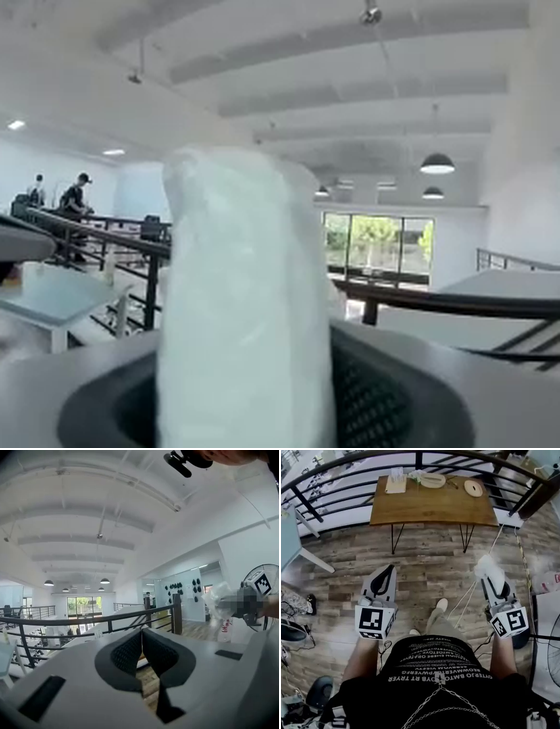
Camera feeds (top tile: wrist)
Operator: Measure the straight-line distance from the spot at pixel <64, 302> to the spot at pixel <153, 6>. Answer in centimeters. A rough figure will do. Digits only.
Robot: 320
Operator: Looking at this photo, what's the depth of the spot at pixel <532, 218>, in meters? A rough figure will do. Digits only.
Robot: 3.20
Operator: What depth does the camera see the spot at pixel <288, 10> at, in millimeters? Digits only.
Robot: 2714
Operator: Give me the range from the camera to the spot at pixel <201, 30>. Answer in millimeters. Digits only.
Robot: 3131
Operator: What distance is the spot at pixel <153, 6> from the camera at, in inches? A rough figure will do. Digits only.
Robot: 101
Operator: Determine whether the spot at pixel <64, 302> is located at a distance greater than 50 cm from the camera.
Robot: Yep.
